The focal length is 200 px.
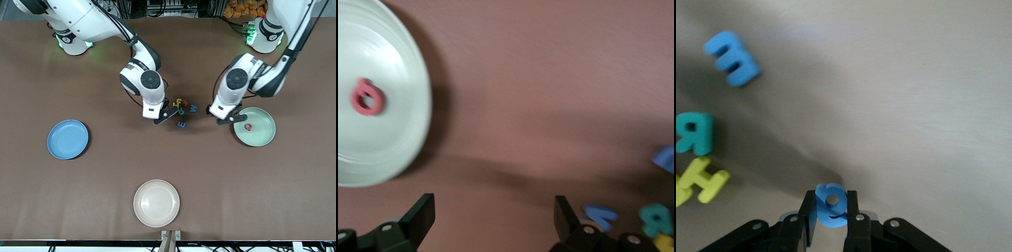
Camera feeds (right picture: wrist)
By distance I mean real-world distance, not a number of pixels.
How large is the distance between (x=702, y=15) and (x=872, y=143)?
6.50 inches

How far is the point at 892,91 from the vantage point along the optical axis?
0.160 metres

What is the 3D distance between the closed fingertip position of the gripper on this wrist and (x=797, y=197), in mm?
33

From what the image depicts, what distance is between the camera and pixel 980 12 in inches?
5.86

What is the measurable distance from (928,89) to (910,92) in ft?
0.046

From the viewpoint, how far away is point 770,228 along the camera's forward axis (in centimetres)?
11.4

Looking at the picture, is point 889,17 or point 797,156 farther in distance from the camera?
point 797,156

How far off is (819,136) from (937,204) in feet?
0.387

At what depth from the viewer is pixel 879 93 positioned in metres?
0.160

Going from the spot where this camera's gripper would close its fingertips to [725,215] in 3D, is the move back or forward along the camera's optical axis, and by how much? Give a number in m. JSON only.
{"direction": "forward", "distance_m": 0.019}

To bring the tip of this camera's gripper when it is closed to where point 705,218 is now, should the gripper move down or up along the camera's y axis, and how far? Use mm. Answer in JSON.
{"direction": "down", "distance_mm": 24}

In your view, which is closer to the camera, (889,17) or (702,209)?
(889,17)

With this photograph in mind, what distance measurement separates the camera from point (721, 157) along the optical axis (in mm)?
173

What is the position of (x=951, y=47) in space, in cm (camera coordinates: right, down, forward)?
(8.1, -6.0, 15.3)

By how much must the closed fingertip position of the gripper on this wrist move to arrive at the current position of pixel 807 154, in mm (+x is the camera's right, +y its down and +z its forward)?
(-21, -36, 7)

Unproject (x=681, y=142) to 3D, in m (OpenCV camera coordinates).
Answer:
(-0.133, 0.012, 0.164)

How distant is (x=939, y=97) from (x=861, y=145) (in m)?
0.073

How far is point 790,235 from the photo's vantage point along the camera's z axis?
98 millimetres

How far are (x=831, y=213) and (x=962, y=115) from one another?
128 mm

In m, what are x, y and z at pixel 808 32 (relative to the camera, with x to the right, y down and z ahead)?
(-0.028, -0.072, 0.154)

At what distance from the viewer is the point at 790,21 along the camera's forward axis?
153 millimetres

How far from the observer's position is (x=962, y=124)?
163 mm

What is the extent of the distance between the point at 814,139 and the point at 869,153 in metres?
0.047

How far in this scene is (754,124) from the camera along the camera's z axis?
16.7 cm
